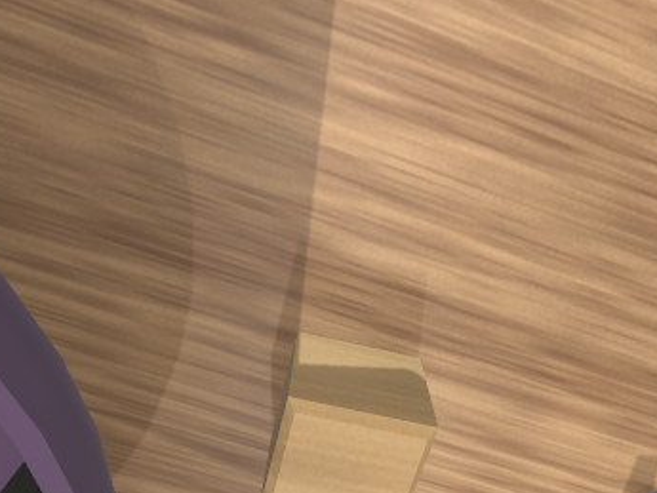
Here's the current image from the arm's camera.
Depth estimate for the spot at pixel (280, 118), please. The depth is 87 millimetres.
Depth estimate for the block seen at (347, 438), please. The depth is 79 millimetres.
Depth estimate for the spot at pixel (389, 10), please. The depth is 81 millimetres.
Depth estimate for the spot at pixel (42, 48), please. The depth is 84 millimetres.
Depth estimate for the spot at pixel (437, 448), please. The depth is 107 millimetres.
